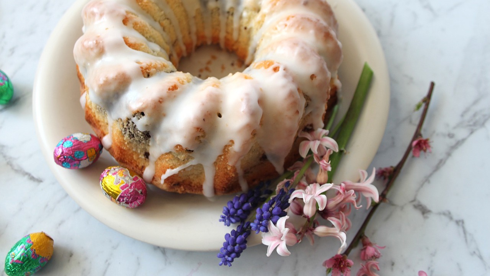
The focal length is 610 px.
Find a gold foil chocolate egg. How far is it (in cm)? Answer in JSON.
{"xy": [123, 186], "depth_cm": 39.4}
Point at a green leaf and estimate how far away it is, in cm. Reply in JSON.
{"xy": [351, 117], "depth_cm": 43.4}
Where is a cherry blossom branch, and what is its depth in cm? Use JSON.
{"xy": [394, 171], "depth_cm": 45.3}
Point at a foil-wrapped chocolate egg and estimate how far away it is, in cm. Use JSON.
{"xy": [29, 255], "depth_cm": 40.6}
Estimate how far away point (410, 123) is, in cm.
47.5
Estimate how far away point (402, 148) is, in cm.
46.7
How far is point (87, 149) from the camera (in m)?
0.406
